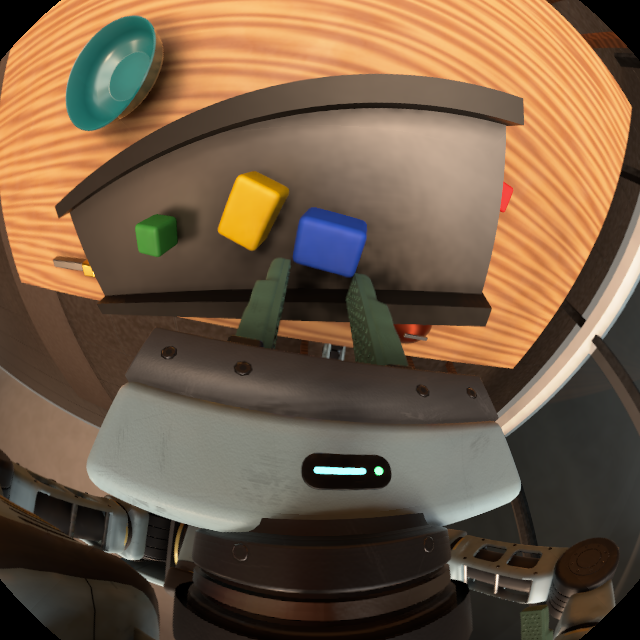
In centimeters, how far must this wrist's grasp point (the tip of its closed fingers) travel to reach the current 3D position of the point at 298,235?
3.2

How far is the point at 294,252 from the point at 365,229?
4.2 centimetres

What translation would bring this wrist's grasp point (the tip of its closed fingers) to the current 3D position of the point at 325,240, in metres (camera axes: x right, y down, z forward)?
(0.003, -0.018, -0.022)

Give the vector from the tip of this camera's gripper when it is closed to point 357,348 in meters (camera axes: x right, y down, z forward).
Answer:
(0.018, 0.038, -0.035)

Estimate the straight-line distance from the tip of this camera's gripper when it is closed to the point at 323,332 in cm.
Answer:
23.5

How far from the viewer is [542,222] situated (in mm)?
250

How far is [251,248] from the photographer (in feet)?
0.52

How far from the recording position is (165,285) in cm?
22.7

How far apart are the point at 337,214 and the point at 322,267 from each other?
3.4 cm

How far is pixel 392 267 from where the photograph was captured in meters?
0.17

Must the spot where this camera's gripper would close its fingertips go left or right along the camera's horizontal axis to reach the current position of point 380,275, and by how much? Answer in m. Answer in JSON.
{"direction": "right", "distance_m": 0.046}

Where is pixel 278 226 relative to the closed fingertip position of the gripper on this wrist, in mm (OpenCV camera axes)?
(-30, -43, 20)

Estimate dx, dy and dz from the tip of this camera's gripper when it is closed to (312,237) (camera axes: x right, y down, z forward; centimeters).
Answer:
(-0.4, -2.0, -2.2)

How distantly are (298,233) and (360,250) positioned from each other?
0.04m

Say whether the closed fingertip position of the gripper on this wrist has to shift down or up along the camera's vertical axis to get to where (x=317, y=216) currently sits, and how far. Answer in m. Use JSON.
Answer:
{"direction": "up", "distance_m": 0.032}

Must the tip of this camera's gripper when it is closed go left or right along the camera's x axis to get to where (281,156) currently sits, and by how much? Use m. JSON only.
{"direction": "left", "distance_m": 0.025}

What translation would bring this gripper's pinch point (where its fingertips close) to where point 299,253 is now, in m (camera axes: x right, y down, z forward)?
(-0.011, -0.013, -0.014)

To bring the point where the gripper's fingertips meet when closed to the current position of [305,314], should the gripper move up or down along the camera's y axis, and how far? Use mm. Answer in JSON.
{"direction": "down", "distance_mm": 20}

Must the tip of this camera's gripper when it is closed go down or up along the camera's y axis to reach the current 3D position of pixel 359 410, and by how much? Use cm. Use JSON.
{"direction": "down", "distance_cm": 4.7}

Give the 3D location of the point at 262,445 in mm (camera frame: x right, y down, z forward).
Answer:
(-11, 25, 44)
